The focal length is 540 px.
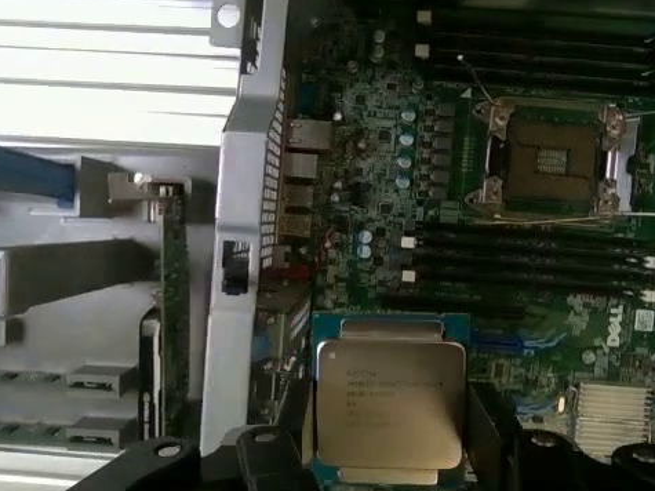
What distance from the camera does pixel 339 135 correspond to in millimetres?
348

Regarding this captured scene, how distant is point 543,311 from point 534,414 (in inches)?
2.65

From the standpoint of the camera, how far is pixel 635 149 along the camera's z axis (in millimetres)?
326

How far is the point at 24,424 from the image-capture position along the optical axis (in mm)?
380

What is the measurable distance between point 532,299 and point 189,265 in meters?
0.223

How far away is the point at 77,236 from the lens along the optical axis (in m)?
0.373

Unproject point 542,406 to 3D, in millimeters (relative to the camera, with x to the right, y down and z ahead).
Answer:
(139, 104, 344)

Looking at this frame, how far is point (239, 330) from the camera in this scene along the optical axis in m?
0.202

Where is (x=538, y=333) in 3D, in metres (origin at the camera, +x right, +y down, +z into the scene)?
(0.136, 0.056, 0.344)

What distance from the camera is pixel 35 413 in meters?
0.380

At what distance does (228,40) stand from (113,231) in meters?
0.202

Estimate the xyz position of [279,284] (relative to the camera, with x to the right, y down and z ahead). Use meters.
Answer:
(-0.028, 0.023, 0.314)

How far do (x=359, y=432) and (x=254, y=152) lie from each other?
0.351ft

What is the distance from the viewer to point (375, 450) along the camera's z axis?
0.454 ft

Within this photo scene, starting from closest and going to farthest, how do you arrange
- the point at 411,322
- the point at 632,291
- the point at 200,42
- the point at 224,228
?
the point at 411,322
the point at 224,228
the point at 632,291
the point at 200,42

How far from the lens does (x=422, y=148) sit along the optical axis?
0.344 m

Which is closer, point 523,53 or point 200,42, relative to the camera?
point 523,53

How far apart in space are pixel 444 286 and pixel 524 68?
0.147m

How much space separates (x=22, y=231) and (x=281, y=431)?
0.338 metres

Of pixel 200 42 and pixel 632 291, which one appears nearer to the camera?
pixel 632 291

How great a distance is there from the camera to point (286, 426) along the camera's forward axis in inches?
4.51

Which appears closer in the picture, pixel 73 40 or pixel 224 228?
pixel 224 228

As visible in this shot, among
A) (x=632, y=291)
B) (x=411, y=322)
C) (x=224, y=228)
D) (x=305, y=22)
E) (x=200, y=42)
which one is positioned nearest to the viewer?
(x=411, y=322)
